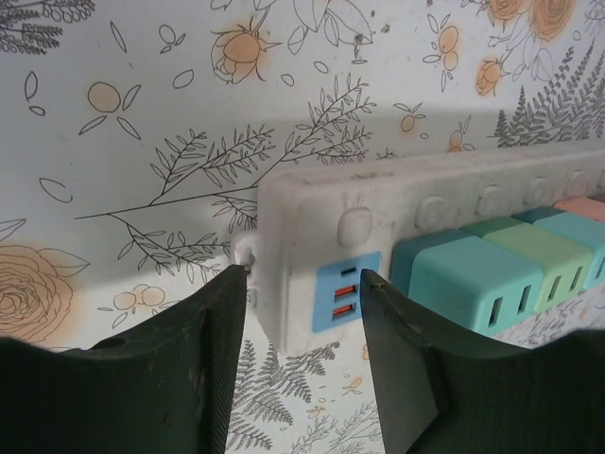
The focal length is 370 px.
estimated depth of point 221,253 ... 6.3 in
lens-to-point 232,19 distance ... 4.9 in
point 314,213 vs point 158,361 farther ... point 314,213
point 258,173 to point 221,253 straight line ... 1.5 in
point 204,108 vs point 258,173 closest ... point 204,108
